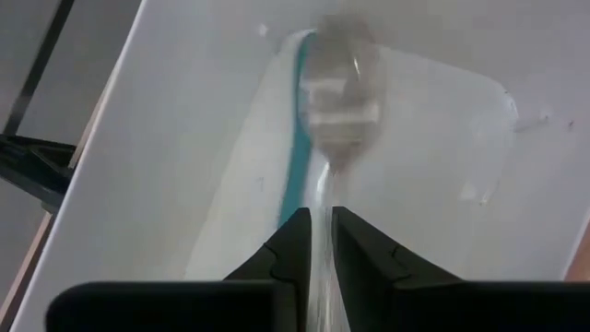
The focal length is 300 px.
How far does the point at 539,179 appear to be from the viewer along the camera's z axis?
13.1cm

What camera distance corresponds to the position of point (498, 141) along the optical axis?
0.443 feet

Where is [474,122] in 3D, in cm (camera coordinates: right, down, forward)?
(8.3, -2.2, 13.8)

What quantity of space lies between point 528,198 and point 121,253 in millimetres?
170

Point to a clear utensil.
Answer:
[334,101]

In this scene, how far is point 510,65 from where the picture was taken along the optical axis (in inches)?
5.38

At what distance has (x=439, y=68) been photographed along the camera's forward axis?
143 millimetres

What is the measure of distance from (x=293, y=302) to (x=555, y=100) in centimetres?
15.2

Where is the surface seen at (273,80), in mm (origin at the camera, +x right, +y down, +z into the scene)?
(-13, -47, 159)

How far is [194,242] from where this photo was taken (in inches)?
6.23

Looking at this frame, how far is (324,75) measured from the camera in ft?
0.495

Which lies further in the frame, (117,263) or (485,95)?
(485,95)

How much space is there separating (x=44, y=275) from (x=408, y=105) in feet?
0.517

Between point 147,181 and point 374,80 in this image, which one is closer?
point 147,181

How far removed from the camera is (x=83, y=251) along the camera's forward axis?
97 millimetres

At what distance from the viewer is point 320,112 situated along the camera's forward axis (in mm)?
151

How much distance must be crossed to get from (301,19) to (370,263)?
13.0 centimetres
